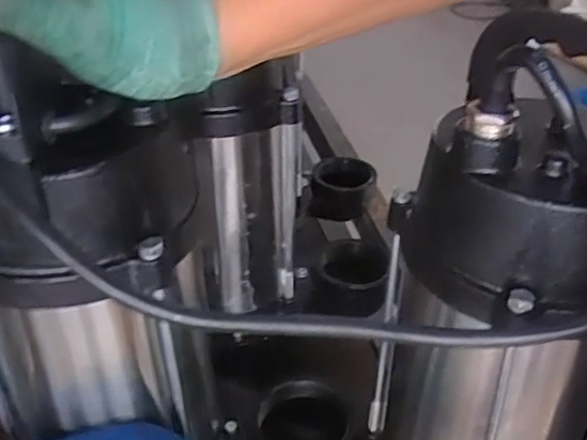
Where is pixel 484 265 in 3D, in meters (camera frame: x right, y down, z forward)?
(0.084, 0.020, 0.281)

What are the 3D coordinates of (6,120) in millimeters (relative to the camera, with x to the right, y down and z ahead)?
(-110, -39, 258)

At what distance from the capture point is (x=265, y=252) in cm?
52.0

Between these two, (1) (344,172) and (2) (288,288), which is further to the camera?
(1) (344,172)

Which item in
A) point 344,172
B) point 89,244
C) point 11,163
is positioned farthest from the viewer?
point 344,172

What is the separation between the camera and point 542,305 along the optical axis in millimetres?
273

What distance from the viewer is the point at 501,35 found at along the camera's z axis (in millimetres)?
308

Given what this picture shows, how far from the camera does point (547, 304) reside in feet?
0.89

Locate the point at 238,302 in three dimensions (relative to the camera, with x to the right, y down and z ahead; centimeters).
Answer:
(-4.3, 6.6, 52.3)

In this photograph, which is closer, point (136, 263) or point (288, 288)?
point (136, 263)

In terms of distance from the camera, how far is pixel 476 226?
27.7 cm

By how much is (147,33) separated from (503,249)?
0.18 m

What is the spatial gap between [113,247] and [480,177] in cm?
16.4

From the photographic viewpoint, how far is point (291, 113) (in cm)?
45.1

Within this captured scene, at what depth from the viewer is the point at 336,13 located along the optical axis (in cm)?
33.3

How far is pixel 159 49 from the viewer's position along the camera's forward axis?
0.941 feet

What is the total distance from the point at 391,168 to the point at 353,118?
0.589 ft

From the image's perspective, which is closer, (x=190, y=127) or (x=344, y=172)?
(x=190, y=127)

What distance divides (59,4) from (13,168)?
0.214 ft

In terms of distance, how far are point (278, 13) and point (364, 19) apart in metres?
0.05

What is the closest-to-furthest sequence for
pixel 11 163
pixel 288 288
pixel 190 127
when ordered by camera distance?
pixel 11 163
pixel 190 127
pixel 288 288

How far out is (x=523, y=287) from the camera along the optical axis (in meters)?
0.27

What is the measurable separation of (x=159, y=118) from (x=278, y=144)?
0.551 ft
